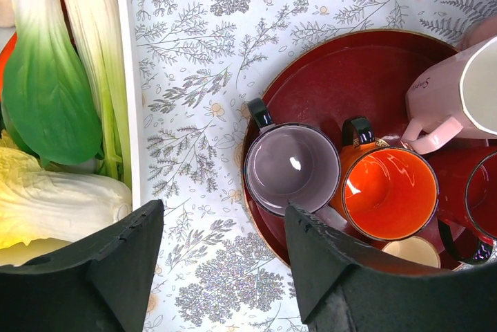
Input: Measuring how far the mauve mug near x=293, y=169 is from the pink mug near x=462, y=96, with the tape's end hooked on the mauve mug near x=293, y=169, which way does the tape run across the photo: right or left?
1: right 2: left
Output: 1
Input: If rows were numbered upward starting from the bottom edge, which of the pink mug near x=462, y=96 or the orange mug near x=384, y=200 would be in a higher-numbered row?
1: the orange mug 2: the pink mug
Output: 2
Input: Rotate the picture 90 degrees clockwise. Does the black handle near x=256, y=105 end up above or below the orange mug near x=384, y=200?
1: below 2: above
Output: 2
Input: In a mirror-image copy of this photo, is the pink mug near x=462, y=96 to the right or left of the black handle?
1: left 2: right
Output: 1
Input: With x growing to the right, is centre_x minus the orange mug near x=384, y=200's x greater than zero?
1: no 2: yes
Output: 1
